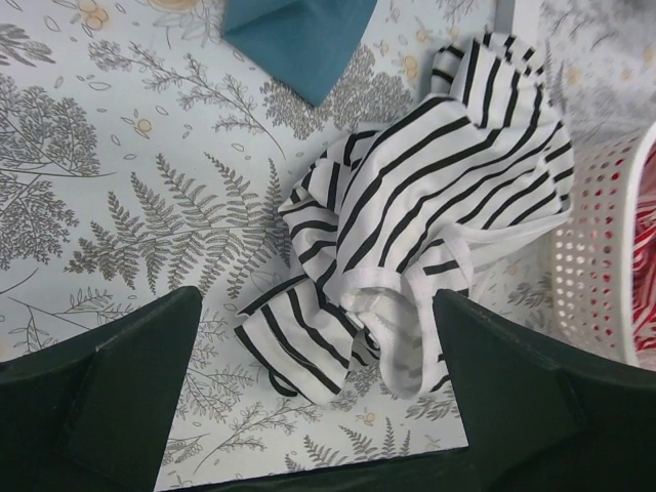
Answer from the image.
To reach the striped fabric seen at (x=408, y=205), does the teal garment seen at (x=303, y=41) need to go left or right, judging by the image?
right
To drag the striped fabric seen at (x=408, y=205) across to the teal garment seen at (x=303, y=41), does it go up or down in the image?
up
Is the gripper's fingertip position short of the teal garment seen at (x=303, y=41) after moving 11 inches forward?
No
